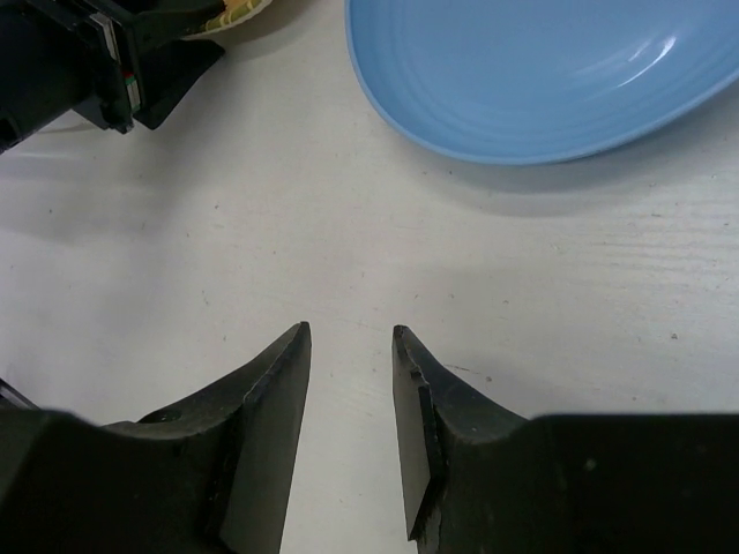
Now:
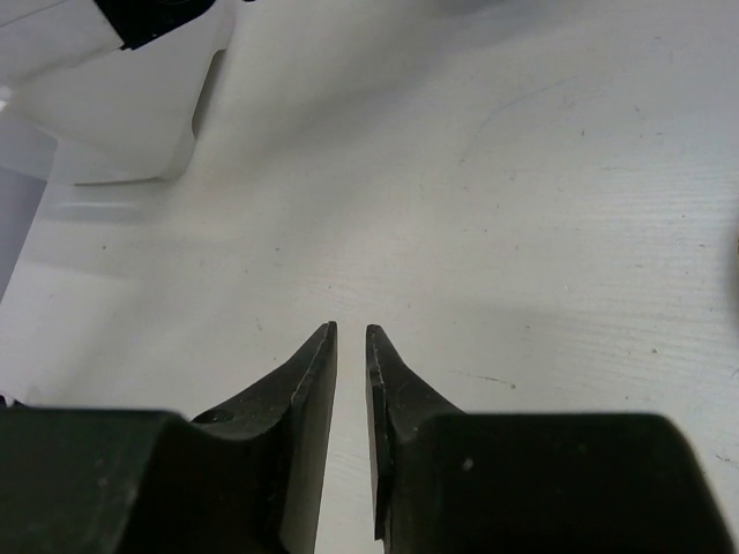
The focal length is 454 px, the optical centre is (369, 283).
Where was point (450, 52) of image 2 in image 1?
out of view
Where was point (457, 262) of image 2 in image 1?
[418, 217]
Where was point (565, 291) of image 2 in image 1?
[554, 253]
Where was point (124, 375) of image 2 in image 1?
[85, 354]
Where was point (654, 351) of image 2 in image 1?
[673, 337]
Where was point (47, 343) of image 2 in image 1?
[14, 318]
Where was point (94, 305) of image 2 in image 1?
[49, 276]
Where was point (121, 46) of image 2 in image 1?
moved
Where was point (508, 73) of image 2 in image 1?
out of view
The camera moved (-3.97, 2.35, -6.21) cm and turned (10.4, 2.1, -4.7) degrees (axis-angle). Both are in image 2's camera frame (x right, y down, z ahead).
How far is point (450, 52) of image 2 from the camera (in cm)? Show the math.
Match in image 1: out of view, so can't triangulate
Estimated depth ≈ 33.9 cm
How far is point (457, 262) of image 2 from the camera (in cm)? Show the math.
Match in image 1: (418, 217)
Lens distortion: small
Corrected for the turn = (418, 217) rotated by (-10.4, -2.1, 4.7) degrees = (403, 303)
Disparity in x = 403 − 457 = -54 px
Pixels from centre = 403 − 369 = 34 px
Depth = (focal length × move right − pixels from centre × move ahead) ÷ disparity = (454 × (-3.97) − 34 × (-6.21)) ÷ (-54) = (-1802.38 − (-211.14)) ÷ (-54) = -1591.24 ÷ (-54) = 29.5 cm
